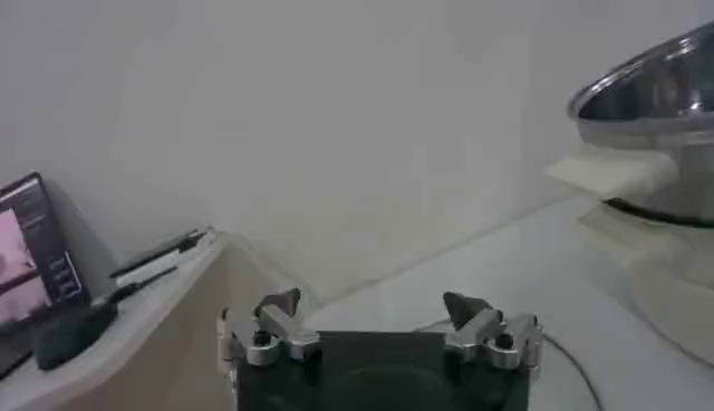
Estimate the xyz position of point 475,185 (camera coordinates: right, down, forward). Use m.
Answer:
(0.208, -0.034, 0.633)

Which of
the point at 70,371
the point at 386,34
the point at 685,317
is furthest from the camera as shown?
the point at 386,34

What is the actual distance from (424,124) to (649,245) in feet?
1.291

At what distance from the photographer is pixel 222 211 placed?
66.8 centimetres

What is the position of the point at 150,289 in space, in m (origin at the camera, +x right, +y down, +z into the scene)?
(-0.310, 0.127, 0.554)

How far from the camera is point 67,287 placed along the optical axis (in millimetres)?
654

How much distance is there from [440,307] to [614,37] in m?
0.486

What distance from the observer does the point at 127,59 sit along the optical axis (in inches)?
23.41

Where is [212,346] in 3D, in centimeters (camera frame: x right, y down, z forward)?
(-29.5, 29.2, 76.1)

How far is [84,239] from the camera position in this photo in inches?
27.58

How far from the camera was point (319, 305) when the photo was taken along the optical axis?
71.9 cm

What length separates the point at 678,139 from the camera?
0.216m

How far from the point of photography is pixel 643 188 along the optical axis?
0.774 ft

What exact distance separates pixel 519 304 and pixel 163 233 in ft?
2.016

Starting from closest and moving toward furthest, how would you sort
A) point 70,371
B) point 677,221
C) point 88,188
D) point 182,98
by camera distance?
point 677,221 → point 70,371 → point 182,98 → point 88,188

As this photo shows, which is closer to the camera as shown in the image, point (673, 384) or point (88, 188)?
point (673, 384)

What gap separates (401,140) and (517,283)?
282mm

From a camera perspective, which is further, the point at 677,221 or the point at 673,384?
the point at 673,384

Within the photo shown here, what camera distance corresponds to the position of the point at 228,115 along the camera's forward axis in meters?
0.614

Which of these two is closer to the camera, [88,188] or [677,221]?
[677,221]

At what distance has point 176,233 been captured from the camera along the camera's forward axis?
27.05 inches

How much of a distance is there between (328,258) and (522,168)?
376 millimetres

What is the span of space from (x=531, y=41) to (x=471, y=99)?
0.394ft
